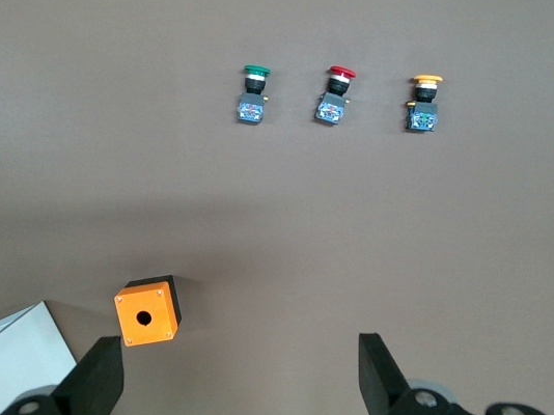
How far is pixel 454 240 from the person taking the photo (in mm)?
632

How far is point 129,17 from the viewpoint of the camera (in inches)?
22.12

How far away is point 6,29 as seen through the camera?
1.837 ft

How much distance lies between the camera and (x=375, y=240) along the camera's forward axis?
2.061 feet

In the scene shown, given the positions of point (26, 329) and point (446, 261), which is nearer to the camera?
point (26, 329)

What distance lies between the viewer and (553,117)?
0.602m

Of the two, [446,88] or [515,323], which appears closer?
[446,88]

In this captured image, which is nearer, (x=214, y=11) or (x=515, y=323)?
(x=214, y=11)

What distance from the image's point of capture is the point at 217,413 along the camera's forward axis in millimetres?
673

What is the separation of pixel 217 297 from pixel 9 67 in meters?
0.462

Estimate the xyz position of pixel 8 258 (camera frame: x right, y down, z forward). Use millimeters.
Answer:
(-421, 81, 617)

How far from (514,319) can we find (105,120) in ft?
2.335

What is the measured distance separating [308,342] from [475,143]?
1.324 feet

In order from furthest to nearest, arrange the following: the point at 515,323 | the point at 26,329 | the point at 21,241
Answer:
the point at 515,323, the point at 21,241, the point at 26,329

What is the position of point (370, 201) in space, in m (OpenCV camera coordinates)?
(0.143, -0.009, 0.618)

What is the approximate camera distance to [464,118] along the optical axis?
599 mm

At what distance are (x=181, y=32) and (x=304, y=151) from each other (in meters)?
0.249

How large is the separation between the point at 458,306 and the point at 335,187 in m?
0.278

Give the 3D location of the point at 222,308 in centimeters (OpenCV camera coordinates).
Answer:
(-8.7, 16.1, 64.1)

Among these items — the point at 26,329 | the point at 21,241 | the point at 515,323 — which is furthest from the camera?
the point at 515,323

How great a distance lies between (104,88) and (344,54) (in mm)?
357

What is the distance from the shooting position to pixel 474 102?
0.596 metres

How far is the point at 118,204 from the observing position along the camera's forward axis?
0.608 m
